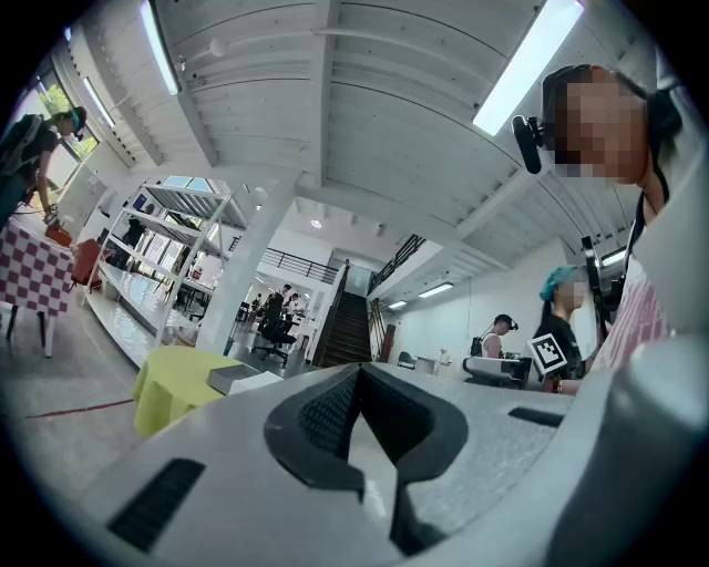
For this image, is the camera closer to pixel (277, 351) or not, when compared with pixel (501, 236)?
A. Yes B. No
B. No
Relative to pixel (370, 134), how far back does pixel (409, 173) sit?
A. 0.3 metres B. 0.2 metres
A. 0.3 metres
quick q: pixel (484, 288) under 1 metre from the cam?
A. No B. Yes
A. No
distance camera pixel (374, 151)
A. 2.6 metres B. 1.6 metres
B. 1.6 metres
depth from camera for pixel (433, 279)
A. 6.4 metres B. 4.0 metres
B. 4.0 metres
How far from pixel (277, 351) is pixel (409, 173)?
A. 3.4 metres B. 4.8 metres
A. 3.4 metres
How long would a straight line from pixel (433, 279) to pixel (484, 288) be?
A. 1.3 metres B. 2.1 metres C. 3.5 metres D. 5.8 metres
A. 1.3 metres
